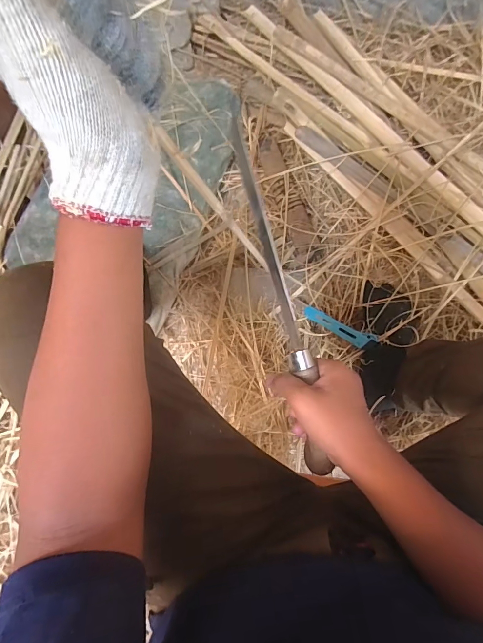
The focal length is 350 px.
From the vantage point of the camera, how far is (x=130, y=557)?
0.225 meters

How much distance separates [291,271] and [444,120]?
0.391 m

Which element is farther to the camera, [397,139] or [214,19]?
[214,19]

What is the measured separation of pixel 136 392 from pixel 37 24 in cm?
19.3

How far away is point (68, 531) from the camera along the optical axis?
0.210 m

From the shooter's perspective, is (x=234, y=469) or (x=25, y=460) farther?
(x=234, y=469)

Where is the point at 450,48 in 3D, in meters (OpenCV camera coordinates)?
(0.381, -0.493, 0.670)

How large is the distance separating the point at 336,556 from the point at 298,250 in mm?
538

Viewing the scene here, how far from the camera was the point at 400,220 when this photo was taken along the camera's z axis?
636 millimetres

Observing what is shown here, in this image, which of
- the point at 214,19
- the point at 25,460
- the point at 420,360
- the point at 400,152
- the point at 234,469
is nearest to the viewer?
the point at 25,460

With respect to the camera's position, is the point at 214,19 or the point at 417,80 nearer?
the point at 417,80

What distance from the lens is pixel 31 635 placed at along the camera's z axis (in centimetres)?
17.4

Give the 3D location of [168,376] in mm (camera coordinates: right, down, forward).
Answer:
(-68, 53, 333)

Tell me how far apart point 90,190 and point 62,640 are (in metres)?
0.239

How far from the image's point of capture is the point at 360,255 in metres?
0.659

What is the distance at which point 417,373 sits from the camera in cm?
53.8

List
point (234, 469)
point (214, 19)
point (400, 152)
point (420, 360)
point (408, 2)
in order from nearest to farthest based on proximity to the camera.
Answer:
point (234, 469) → point (420, 360) → point (400, 152) → point (408, 2) → point (214, 19)

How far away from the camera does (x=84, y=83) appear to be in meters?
0.176

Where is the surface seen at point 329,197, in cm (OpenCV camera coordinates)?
(17.4, -24.3, 71.5)

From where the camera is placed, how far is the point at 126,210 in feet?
0.723

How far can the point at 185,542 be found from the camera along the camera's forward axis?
311 millimetres

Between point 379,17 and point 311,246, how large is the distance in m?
0.483

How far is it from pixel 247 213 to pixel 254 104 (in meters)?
0.250
